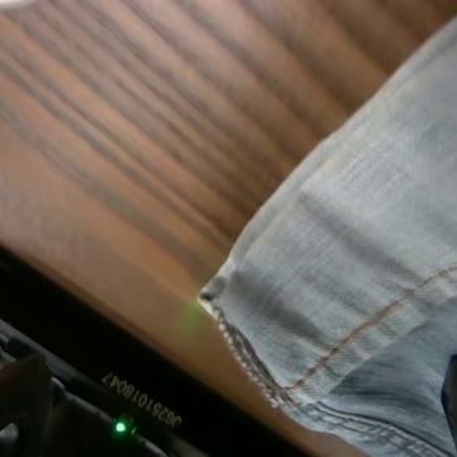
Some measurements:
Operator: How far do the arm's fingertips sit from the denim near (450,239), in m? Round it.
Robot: 0.05
